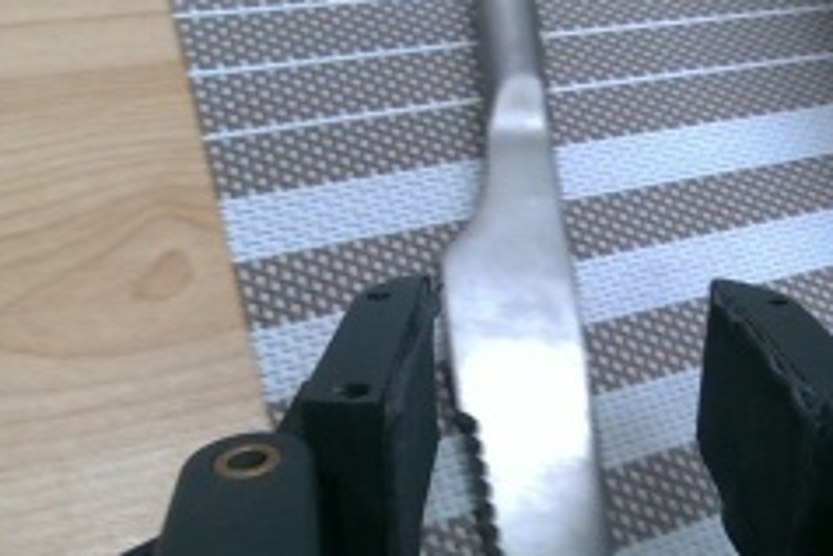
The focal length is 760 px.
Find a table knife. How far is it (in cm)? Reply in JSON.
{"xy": [533, 368], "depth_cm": 11.3}
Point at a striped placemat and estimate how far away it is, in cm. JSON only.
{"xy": [831, 197], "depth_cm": 14.3}
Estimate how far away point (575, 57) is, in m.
0.144
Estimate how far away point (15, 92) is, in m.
0.117
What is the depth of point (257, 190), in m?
0.119
